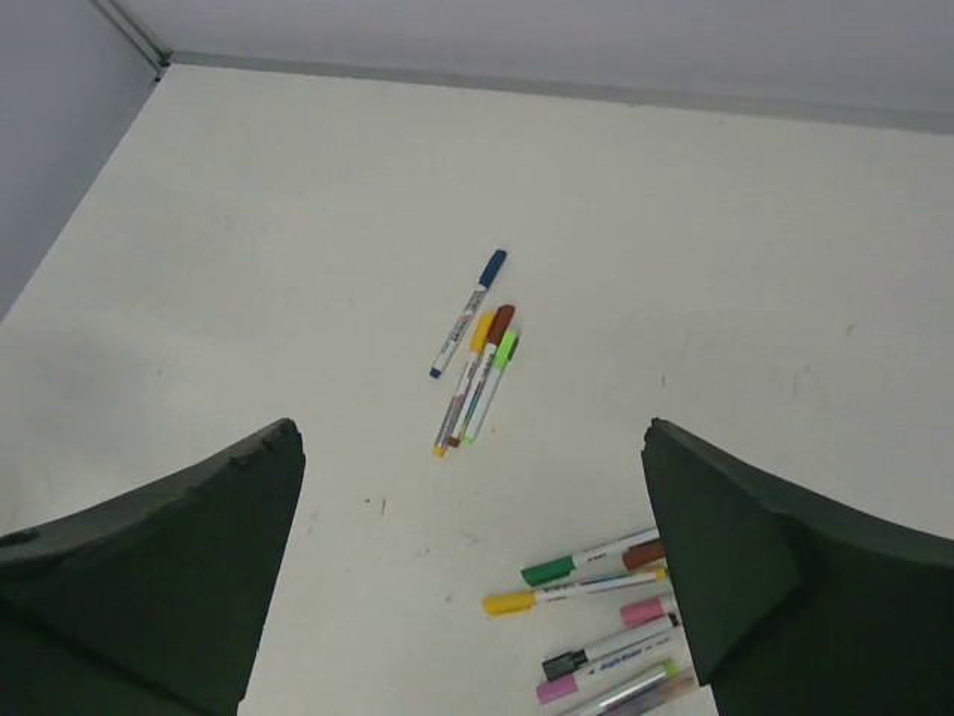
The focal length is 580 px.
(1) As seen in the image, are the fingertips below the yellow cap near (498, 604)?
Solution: no
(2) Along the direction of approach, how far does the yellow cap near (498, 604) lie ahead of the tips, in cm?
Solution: 5.9
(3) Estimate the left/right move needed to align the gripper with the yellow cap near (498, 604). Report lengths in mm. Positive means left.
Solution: -16
